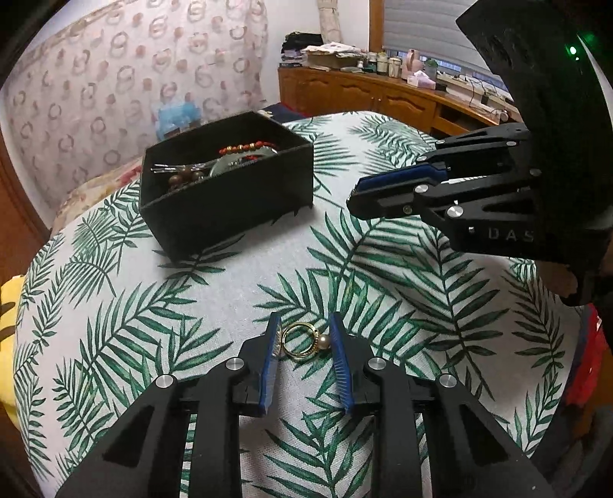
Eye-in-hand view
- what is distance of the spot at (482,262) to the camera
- About 0.16 metres.
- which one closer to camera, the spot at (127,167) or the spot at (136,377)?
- The spot at (136,377).
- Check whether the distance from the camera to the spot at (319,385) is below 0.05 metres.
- No.
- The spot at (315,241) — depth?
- About 0.17 metres.
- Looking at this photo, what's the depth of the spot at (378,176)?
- About 0.13 metres.
